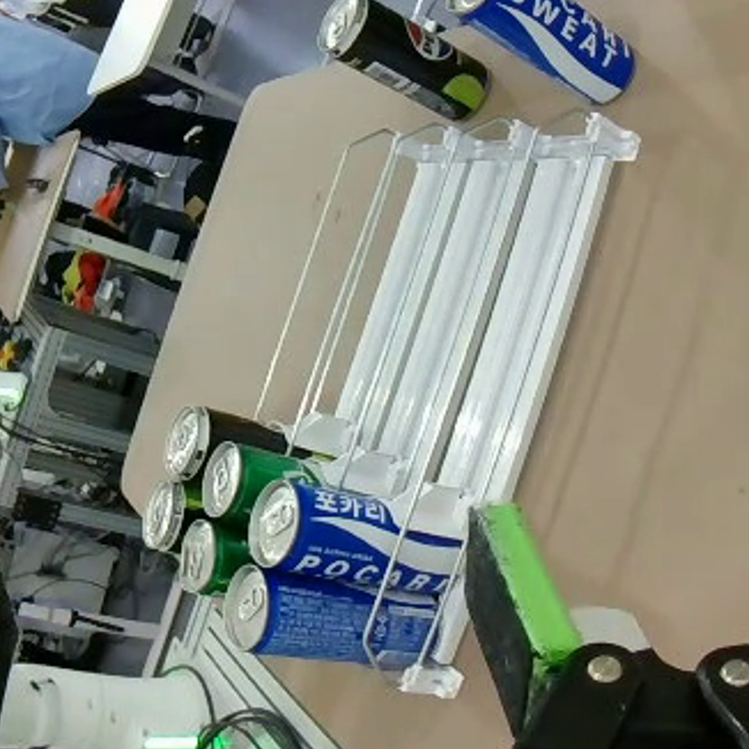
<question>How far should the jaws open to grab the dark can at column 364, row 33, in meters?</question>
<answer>0.05m</answer>
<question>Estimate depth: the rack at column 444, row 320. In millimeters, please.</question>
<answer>615mm</answer>
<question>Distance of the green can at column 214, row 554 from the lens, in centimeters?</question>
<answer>53cm</answer>
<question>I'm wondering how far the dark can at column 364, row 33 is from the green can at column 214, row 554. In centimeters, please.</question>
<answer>39cm</answer>
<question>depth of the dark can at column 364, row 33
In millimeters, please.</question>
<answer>597mm</answer>
